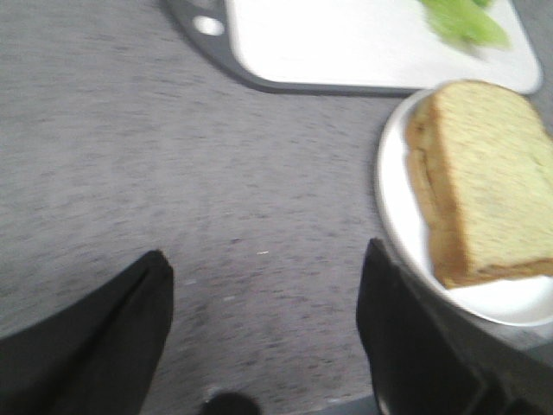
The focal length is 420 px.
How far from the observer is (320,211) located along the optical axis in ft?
0.910

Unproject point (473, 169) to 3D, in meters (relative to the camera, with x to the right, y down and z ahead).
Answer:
(0.132, -0.013, 0.285)

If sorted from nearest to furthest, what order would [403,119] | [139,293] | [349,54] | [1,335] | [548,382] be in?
[548,382], [139,293], [1,335], [403,119], [349,54]

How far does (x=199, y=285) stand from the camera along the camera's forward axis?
9.22 inches

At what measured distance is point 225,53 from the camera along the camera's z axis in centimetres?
29.3

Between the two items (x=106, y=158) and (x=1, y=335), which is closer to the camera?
(x=1, y=335)

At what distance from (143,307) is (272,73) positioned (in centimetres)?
23.3

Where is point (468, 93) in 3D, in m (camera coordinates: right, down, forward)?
(0.138, -0.068, 0.308)

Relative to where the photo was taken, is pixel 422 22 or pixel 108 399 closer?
pixel 108 399

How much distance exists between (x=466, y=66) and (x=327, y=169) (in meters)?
0.181

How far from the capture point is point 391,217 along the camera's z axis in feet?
0.907

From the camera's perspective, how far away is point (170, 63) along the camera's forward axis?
0.929ft

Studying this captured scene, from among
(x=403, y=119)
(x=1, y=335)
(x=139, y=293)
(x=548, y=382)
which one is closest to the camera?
(x=548, y=382)

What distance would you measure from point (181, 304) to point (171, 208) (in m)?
0.055

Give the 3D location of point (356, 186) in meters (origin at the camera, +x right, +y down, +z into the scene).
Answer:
(0.055, -0.001, 0.294)

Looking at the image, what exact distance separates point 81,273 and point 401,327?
17.7 cm

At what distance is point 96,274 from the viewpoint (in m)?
0.219

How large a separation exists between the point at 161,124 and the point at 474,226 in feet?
0.676

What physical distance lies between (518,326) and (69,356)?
0.309 metres

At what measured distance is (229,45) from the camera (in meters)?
0.297

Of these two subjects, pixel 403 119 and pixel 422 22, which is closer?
pixel 403 119

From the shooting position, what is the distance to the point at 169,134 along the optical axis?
0.263 m

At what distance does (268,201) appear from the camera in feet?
0.880
